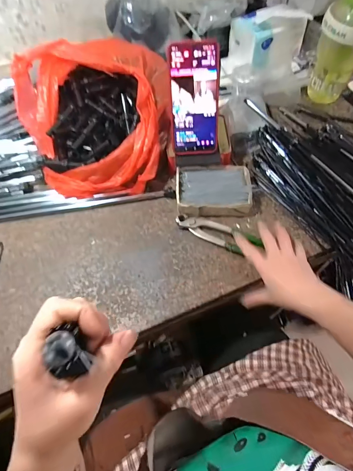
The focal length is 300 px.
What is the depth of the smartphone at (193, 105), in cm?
48.4
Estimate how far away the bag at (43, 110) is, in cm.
53.2
